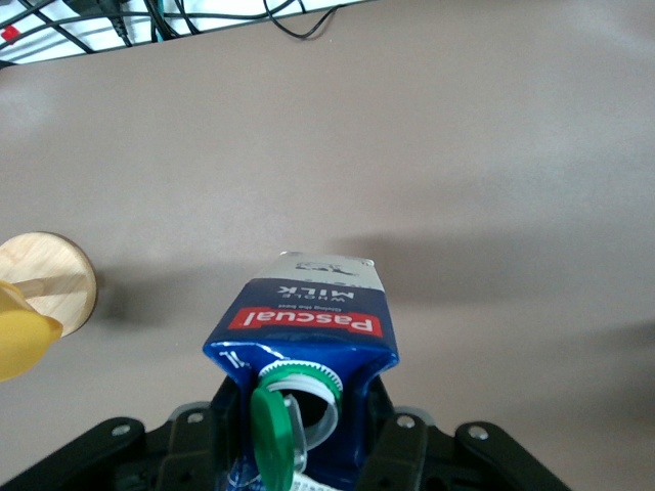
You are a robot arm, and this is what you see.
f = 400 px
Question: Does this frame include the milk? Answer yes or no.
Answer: Yes.

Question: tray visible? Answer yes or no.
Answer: No.

